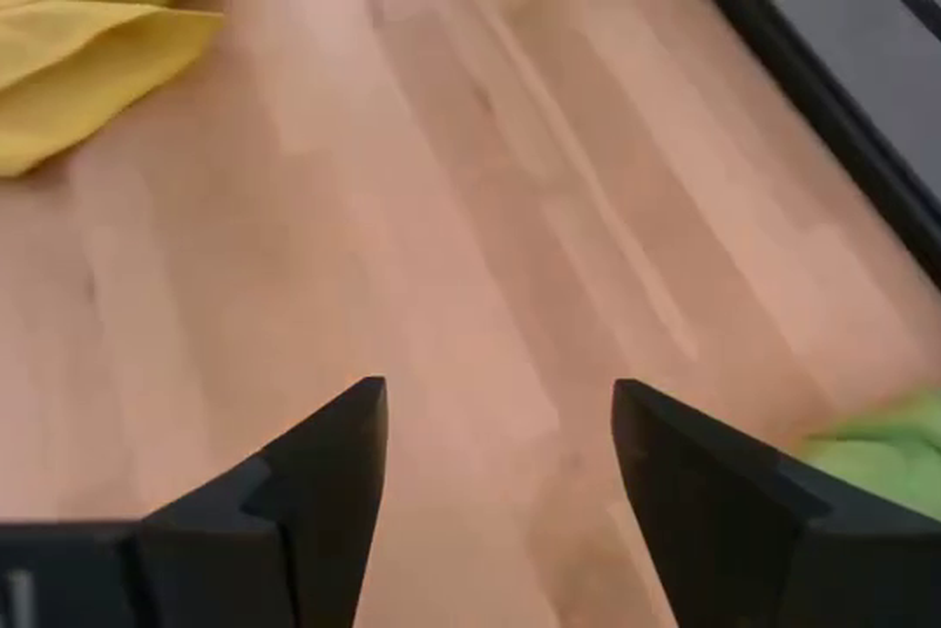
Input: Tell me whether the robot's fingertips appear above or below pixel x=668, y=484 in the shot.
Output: above
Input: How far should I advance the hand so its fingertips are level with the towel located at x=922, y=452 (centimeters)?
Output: 11.8 centimeters
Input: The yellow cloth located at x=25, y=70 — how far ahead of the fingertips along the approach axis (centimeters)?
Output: 31.6 centimeters
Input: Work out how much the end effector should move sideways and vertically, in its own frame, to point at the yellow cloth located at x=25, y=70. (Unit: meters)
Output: left by 0.300 meters and up by 0.075 meters
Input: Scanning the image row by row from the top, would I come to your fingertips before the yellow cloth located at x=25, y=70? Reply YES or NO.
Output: NO
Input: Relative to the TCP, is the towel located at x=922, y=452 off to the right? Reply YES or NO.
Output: YES
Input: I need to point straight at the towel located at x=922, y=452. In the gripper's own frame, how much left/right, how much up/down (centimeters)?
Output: right by 19.9 centimeters and down by 9.1 centimeters
